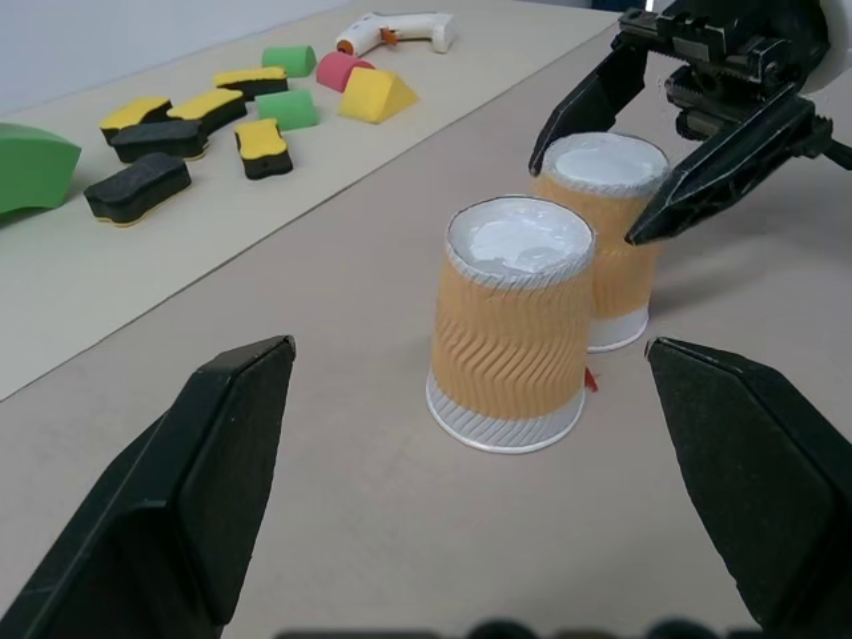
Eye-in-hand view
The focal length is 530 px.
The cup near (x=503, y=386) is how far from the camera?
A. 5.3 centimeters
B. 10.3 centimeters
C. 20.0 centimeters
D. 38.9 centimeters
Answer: C
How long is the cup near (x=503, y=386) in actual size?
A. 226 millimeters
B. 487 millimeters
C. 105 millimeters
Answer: C
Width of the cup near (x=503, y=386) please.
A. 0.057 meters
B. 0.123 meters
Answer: A
